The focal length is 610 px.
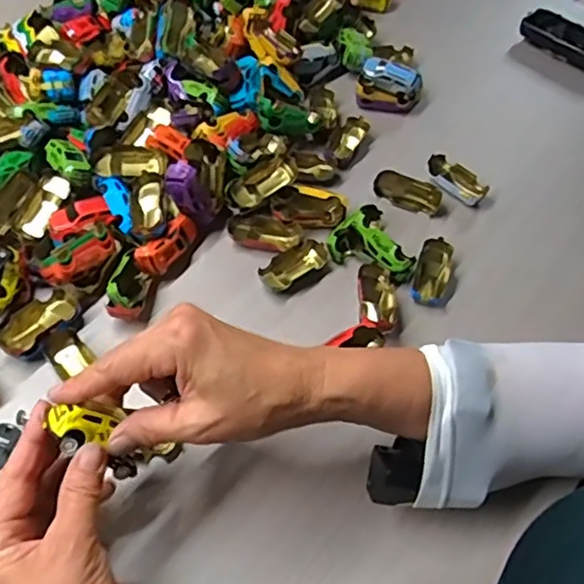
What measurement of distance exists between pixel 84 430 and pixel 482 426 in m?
0.228

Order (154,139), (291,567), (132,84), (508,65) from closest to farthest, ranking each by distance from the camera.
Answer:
(291,567), (154,139), (132,84), (508,65)

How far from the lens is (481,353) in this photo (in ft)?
1.225

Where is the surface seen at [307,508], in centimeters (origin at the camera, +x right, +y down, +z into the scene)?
(1.1, 14.8, 41.4)

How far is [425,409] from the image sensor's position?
1.165 feet

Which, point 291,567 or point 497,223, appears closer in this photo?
point 291,567

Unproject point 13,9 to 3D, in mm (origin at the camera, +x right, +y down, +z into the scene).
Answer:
(-352, -356, 765)

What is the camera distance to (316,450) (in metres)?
0.427

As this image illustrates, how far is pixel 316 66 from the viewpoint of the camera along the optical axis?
0.671 meters

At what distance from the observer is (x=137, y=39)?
66.5cm

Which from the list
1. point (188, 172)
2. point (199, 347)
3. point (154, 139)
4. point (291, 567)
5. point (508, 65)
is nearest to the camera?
point (199, 347)

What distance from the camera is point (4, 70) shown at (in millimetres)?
598

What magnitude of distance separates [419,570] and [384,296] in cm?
21.0

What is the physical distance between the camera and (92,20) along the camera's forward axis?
2.167 ft

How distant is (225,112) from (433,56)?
26.7 cm

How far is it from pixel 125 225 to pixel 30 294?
94 mm

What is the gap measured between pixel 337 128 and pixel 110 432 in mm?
400

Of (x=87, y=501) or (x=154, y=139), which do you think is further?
(x=154, y=139)

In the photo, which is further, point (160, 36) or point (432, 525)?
point (160, 36)

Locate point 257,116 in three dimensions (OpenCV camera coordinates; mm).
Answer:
(-33, -170, 587)

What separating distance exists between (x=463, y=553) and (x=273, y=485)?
13.2cm

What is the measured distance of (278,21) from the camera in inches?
25.80

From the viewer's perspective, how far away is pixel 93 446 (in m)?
0.337
